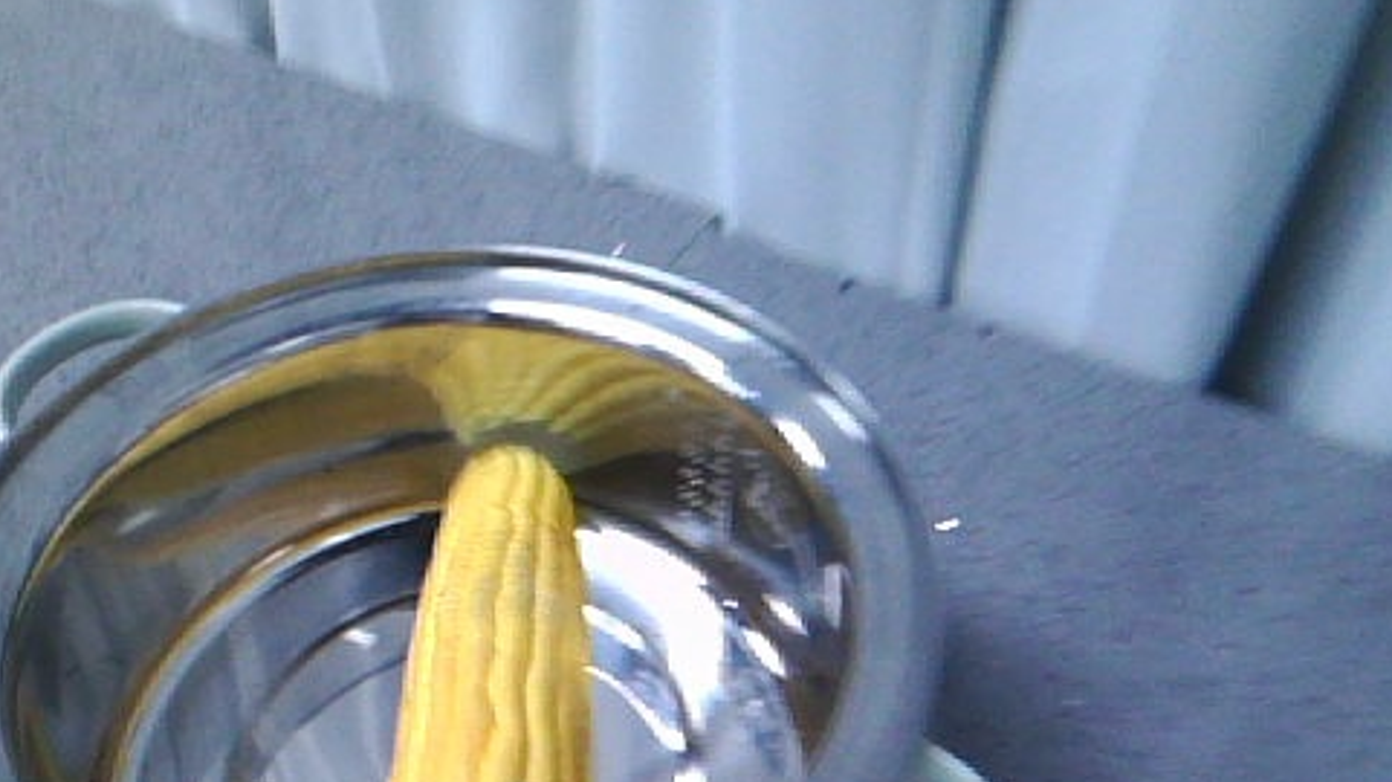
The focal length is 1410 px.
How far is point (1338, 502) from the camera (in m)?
0.545
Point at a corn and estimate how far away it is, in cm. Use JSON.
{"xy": [496, 673], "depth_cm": 35.3}
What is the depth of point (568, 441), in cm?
43.2
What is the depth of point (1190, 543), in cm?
53.0
